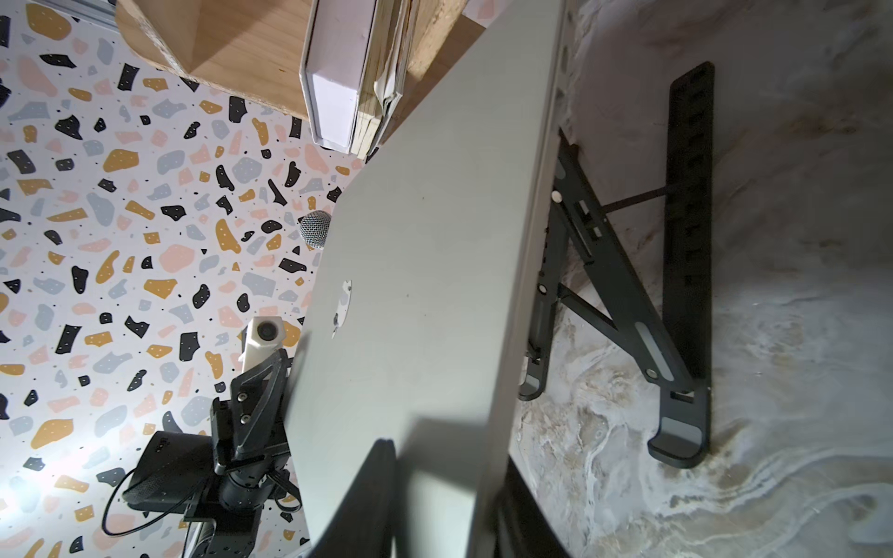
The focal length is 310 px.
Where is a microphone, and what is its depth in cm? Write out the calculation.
Pixel: (314, 222)
Edges: (309, 245), (317, 210)
Size in pixels = sqrt((317 - 309)^2 + (245 - 210)^2) = 36 px
Real size: about 4.8 cm
Depth = focal length * real size / size in pixels = 310 * 4.8 / 36 = 41.3 cm
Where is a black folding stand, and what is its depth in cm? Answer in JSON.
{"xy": [668, 345], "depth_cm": 19.6}
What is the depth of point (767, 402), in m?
0.184
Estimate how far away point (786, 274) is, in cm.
18.5
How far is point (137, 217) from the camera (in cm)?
65.2
